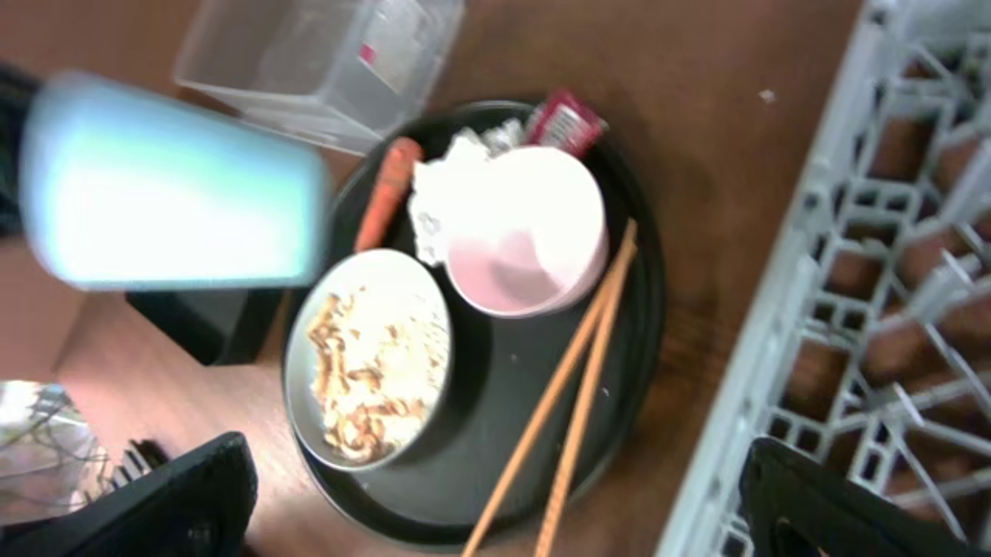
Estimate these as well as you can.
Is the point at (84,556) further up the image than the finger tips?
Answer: no
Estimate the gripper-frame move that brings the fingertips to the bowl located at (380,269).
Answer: left: 10.2 cm, then down: 11.0 cm, then forward: 34.0 cm
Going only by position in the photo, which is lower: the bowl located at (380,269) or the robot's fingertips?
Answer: the robot's fingertips
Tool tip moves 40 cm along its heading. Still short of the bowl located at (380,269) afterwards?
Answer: no
